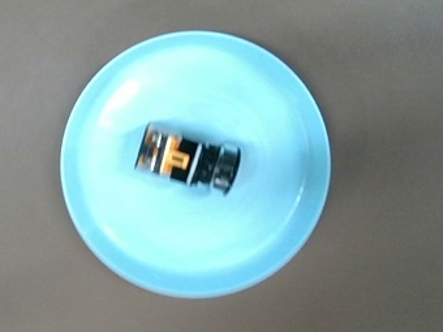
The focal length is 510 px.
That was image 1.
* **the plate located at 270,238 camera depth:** 370 millimetres
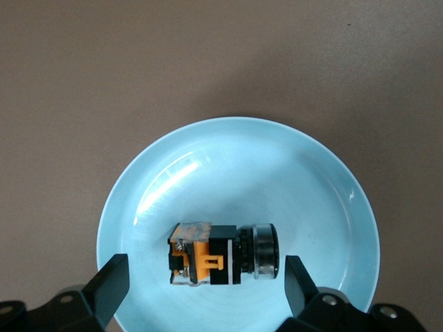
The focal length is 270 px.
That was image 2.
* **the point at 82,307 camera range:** 99 millimetres
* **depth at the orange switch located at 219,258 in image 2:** 155 millimetres
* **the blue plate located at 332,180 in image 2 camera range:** 173 millimetres
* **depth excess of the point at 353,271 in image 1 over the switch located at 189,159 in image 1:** 63 millimetres
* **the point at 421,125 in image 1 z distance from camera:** 372 millimetres
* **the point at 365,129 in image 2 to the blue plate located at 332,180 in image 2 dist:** 45 millimetres
